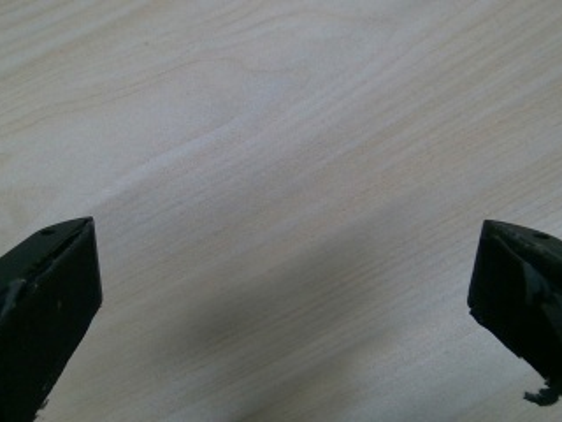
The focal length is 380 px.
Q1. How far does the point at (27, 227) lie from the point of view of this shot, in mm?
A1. Around 133 mm

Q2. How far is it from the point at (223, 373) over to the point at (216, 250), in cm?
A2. Around 4.2 cm

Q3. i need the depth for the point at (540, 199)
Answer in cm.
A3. Around 14.3 cm

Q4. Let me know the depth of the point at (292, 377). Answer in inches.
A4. Around 5.1 in

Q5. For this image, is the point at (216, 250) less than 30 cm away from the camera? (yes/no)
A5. Yes

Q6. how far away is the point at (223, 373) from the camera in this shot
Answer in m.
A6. Around 0.128 m

